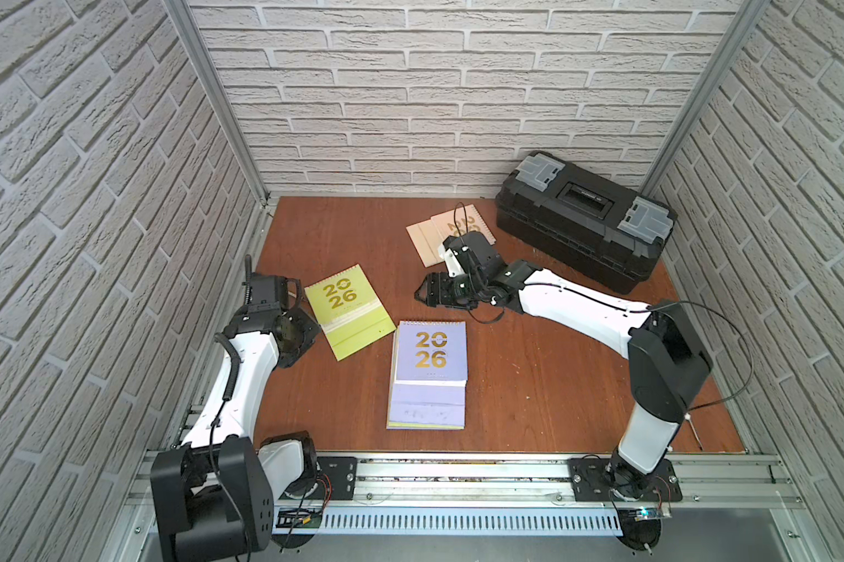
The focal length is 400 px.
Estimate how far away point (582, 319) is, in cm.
54.7
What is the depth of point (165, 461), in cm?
40.0
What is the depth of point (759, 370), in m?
0.825
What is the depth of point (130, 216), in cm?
72.2
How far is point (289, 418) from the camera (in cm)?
83.1
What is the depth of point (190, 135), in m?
0.910
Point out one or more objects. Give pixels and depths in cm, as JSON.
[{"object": "black plastic toolbox", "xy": [609, 233], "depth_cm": 92.8}]
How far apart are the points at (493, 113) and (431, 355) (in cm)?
64.1
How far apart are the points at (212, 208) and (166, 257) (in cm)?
20.6
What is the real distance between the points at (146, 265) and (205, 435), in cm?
48.4
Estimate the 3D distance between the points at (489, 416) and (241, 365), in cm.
52.6
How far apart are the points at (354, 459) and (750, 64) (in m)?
1.160
